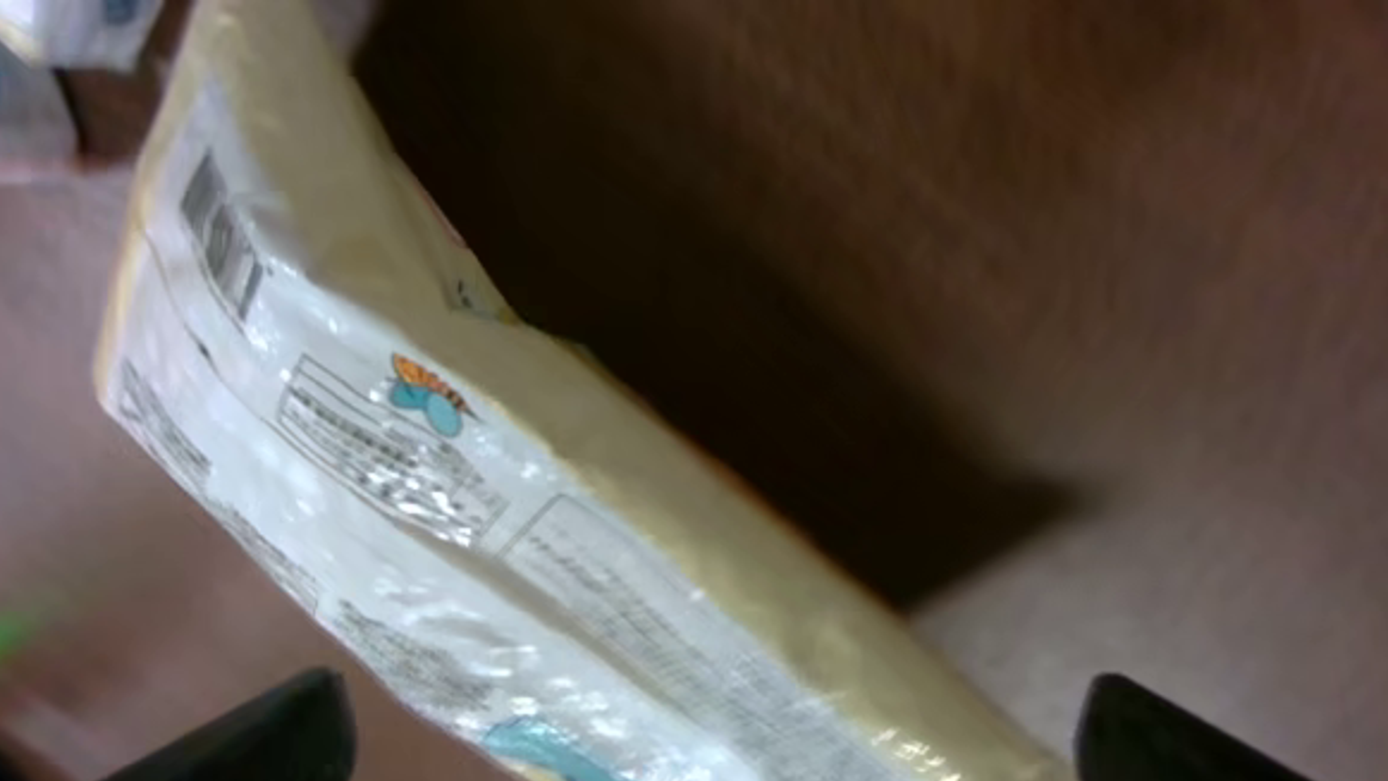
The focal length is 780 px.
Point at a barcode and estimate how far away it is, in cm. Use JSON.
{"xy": [228, 254], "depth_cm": 12.3}
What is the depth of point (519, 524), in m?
0.131
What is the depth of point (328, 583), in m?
0.154
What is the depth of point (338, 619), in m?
0.161
